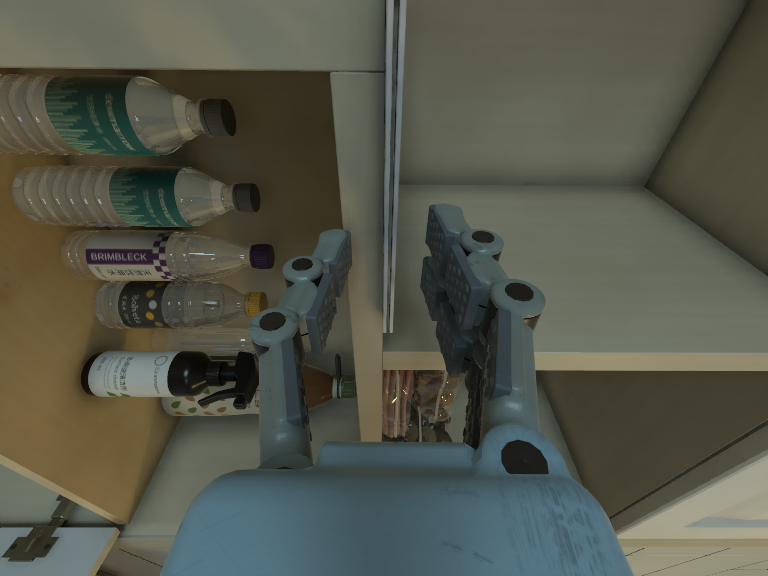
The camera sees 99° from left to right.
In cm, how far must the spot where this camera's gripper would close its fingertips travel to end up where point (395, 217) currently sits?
1.9

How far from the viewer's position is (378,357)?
0.729ft

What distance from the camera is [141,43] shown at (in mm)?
109

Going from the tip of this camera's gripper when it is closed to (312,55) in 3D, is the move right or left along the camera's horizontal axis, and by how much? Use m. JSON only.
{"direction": "left", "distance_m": 0.026}

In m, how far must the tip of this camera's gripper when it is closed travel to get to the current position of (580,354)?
0.161

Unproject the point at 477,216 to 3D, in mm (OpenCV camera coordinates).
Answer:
(101, -77, 355)

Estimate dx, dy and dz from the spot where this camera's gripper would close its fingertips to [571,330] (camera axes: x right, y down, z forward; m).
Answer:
(0.132, 0.044, 0.089)

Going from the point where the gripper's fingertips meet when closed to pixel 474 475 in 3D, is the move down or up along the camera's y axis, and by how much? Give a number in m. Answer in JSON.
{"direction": "down", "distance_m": 0.044}

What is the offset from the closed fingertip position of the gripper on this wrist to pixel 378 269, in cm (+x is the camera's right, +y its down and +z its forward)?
(-0.5, 0.4, 2.7)

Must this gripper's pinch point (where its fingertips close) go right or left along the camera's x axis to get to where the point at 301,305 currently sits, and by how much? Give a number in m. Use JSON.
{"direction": "left", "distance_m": 0.028}

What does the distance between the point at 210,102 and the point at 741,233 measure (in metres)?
0.495

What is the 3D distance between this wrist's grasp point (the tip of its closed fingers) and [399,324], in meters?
0.100

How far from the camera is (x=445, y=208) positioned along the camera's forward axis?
0.131m

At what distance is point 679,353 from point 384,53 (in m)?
0.258

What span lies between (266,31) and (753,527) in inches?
29.55

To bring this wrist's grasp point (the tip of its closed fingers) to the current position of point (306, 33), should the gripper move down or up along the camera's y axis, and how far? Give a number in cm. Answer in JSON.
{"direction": "up", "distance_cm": 7.0}

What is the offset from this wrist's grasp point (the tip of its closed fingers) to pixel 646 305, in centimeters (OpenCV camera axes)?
(20.1, 2.7, 10.9)

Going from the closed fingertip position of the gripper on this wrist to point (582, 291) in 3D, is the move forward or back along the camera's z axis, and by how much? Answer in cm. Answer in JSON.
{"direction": "forward", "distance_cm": 12.0}

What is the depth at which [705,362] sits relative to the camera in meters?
0.227

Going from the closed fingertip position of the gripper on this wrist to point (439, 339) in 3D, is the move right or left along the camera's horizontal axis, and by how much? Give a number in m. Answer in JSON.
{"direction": "right", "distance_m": 0.020}
